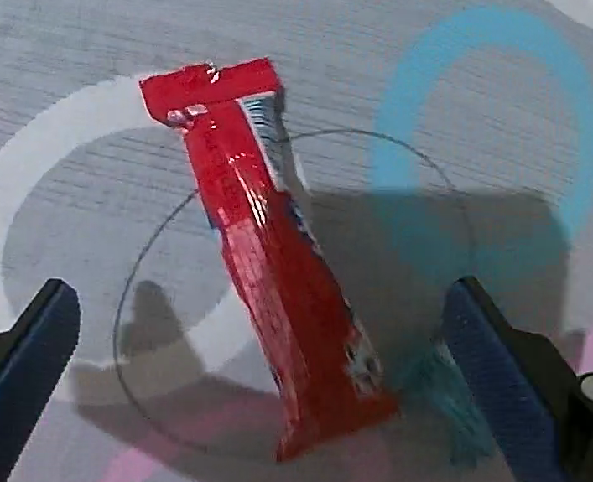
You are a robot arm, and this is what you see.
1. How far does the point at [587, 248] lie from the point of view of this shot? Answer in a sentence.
In camera coordinates, the point at [587, 248] has a depth of 0.185 metres.
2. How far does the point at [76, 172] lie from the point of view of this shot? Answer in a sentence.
In camera coordinates, the point at [76, 172] has a depth of 0.143 metres.
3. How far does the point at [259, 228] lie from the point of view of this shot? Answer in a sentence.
In camera coordinates, the point at [259, 228] has a depth of 0.128 metres.
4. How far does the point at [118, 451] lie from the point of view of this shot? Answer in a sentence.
In camera coordinates, the point at [118, 451] has a depth of 0.159 metres.
